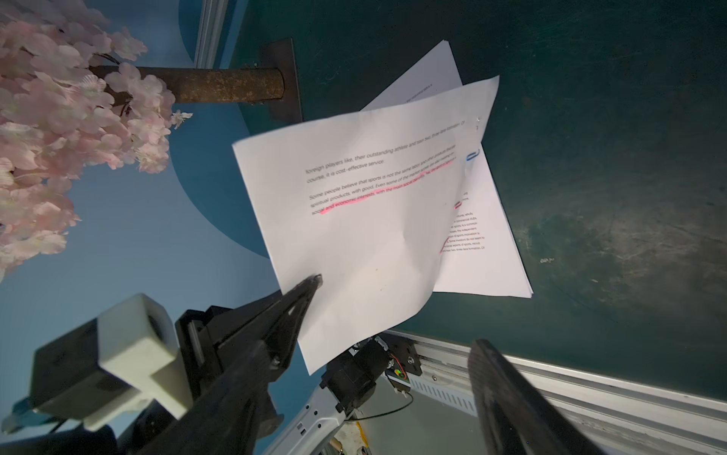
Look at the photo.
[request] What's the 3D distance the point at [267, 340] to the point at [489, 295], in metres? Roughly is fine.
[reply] 0.29
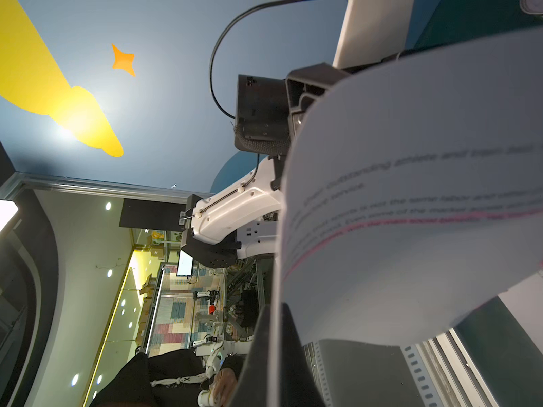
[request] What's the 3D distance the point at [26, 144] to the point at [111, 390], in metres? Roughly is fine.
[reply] 0.84
